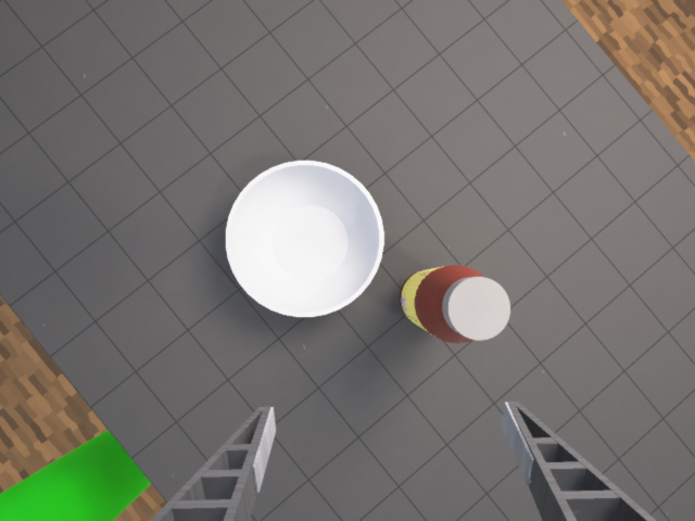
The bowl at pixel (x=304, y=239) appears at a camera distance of 334 millimeters.
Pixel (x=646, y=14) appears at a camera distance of 996 millimeters.
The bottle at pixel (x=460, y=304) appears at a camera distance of 193 millimeters.
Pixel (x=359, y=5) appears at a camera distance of 348 millimeters.
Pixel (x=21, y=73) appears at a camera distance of 349 millimeters.
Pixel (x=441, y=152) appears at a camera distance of 340 millimeters.
